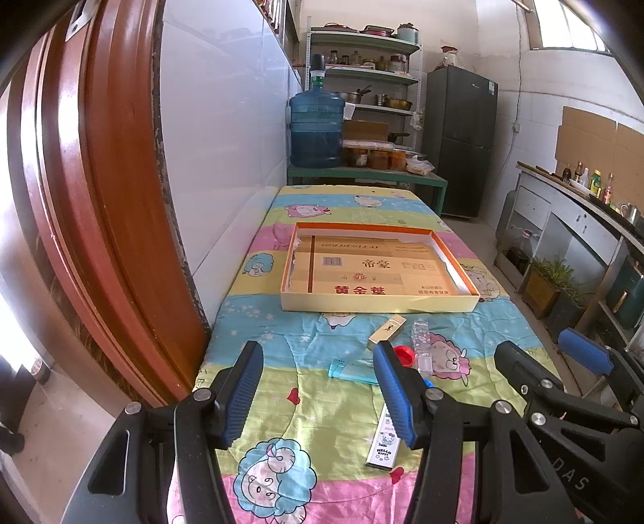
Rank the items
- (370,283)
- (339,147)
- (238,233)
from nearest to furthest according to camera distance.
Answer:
(370,283) < (238,233) < (339,147)

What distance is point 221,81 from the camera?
26.0 centimetres

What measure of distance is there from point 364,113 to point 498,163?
4.605 ft

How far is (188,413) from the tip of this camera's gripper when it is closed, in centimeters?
7.9

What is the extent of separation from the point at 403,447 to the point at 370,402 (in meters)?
0.061

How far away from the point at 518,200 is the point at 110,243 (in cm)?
181.2

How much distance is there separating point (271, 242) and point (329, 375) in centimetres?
32.4

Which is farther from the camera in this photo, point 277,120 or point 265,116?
point 277,120

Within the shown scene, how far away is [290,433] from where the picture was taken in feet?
0.668

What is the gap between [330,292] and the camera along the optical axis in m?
0.372

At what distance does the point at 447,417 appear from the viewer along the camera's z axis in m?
0.062

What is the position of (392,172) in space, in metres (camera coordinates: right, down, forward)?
(0.365, -0.543, 1.110)

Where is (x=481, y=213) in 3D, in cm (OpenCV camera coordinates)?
(169.1, -71.6, 211.2)

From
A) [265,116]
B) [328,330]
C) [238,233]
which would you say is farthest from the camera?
[265,116]

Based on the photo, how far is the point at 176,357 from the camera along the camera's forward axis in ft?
0.762

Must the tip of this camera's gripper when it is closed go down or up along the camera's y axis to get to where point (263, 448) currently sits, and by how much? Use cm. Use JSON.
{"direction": "down", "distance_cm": 12.0}

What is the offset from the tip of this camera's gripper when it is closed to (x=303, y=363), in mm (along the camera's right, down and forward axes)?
(-18, 59, 141)

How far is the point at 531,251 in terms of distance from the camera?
3.837 feet

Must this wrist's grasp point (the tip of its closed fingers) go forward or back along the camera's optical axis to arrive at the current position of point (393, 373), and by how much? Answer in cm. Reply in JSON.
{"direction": "back", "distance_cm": 3.9}

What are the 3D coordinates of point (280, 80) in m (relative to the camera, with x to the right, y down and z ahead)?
(-0.147, -0.765, 0.706)

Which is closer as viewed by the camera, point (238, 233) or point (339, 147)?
point (238, 233)

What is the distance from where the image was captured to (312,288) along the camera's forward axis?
0.376m

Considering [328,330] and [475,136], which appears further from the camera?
[475,136]

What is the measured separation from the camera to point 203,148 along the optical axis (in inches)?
10.20

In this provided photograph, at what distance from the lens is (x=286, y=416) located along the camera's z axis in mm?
218

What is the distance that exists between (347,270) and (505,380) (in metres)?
0.301

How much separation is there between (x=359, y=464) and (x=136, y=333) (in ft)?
0.817
